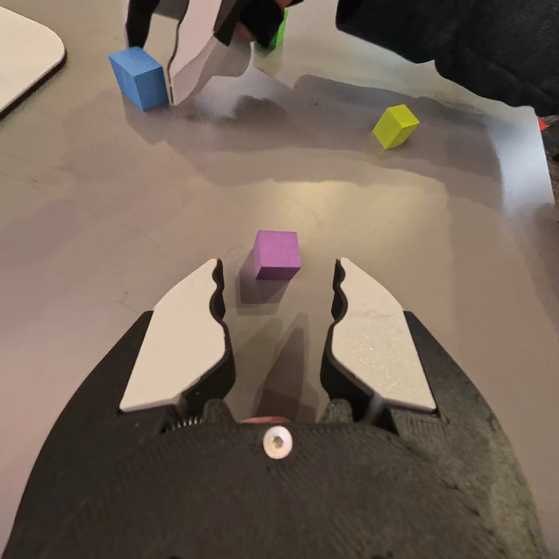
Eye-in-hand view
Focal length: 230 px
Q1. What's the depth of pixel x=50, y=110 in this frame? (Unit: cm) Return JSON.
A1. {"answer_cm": 16.7}

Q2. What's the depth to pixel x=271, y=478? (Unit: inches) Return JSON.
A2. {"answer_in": 1.7}

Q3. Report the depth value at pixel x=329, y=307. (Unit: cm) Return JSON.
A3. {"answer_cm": 16.9}

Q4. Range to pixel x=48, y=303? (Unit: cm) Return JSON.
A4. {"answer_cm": 12.9}

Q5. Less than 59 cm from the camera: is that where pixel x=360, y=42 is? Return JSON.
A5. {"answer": true}

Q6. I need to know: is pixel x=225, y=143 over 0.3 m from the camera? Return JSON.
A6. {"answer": false}

